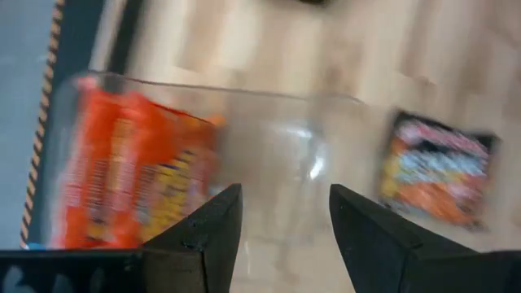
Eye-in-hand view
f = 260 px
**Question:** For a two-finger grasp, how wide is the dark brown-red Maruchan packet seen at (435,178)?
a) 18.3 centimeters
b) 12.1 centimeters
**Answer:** b)

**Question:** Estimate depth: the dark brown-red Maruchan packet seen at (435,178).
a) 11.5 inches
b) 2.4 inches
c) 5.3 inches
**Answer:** a)

